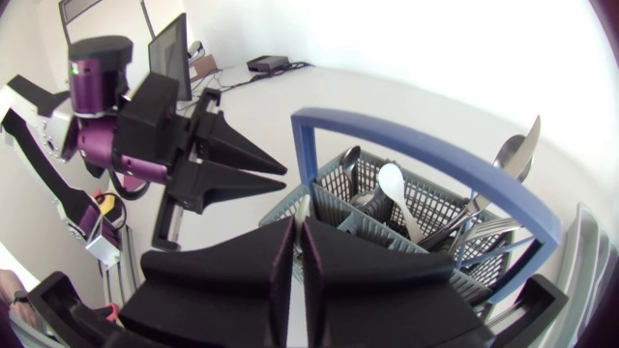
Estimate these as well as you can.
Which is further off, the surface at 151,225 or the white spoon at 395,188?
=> The surface at 151,225 sits farther back.
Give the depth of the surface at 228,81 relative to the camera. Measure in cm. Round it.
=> It's 108 centimetres away.
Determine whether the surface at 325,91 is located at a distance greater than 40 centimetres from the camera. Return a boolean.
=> true
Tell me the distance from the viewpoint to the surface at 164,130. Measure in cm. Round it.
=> It's about 13 centimetres away.
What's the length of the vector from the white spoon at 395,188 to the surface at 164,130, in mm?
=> Around 222 millimetres, point to point.
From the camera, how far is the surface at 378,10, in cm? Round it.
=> Depth: 55 centimetres.
